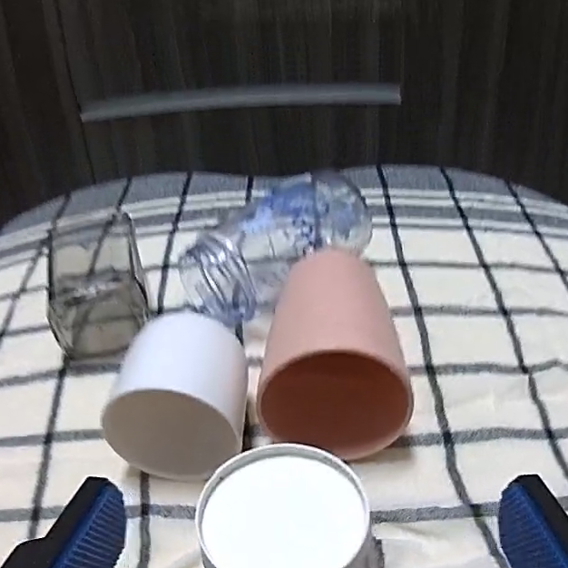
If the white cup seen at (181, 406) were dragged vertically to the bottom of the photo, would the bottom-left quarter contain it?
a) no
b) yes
b
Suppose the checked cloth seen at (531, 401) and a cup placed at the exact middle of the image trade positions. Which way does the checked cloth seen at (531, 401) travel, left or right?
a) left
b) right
a
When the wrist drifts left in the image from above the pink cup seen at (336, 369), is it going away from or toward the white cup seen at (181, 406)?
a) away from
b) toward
b
